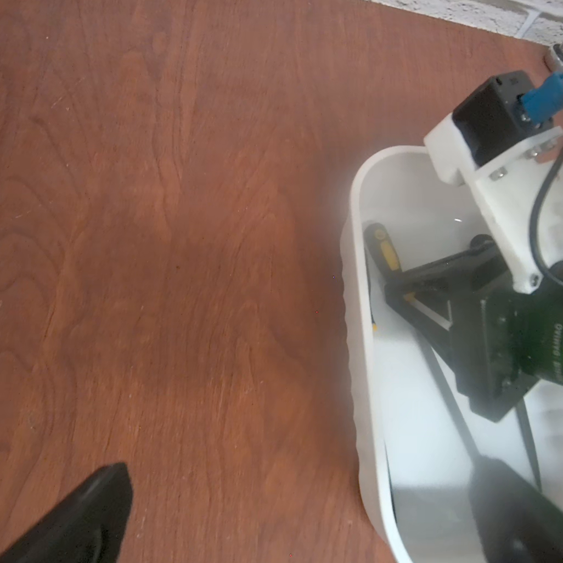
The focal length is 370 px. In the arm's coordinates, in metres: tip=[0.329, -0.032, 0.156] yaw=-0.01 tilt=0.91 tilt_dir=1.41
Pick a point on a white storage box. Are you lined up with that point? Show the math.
White storage box: at (416, 467)
Where the gripper would land if it went straight down: (262, 451)
Gap right in the picture: about 0.101 m
Gap up in the picture: about -0.010 m
Picture right, in the arm's axes = (cos(yaw), sin(yaw)) = (cos(-0.01), sin(-0.01)) = (1.000, -0.010)
Picture up, in the arm's axes = (-sin(yaw), cos(yaw)) = (0.010, 1.000)
Move = gap right * picture right + gap up * picture up = 0.101 * (1.000, -0.010) + (-0.010) * (0.010, 1.000) = (0.101, -0.011) m
New position = tip + move = (0.329, -0.032) + (0.101, -0.011) = (0.430, -0.043) m
Distance to move = sqrt(0.101^2 + (-0.011)^2) = 0.102 m
Lined up (within 0.02 m)? 0.102 >= 0.02, so no
